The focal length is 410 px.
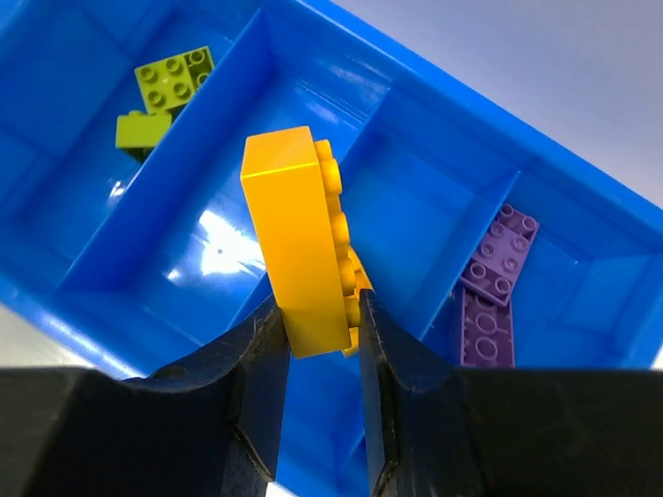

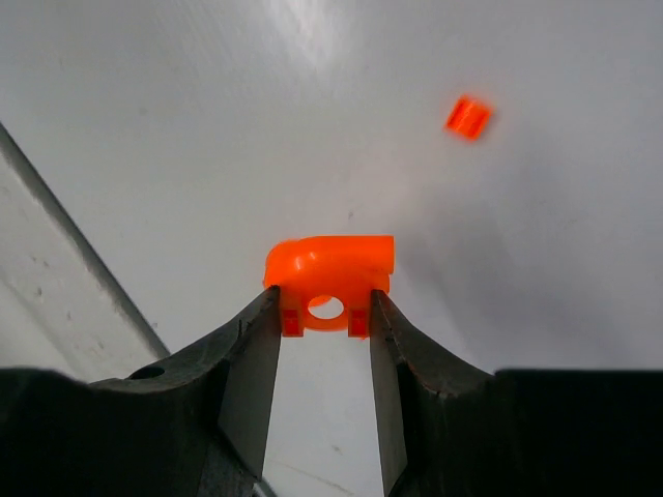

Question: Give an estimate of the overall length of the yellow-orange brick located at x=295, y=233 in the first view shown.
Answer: 7.1cm.

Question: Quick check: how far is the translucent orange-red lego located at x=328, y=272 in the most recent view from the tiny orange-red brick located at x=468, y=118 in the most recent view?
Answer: 10.1cm.

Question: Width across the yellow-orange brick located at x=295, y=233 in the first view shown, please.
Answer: 2.4cm.

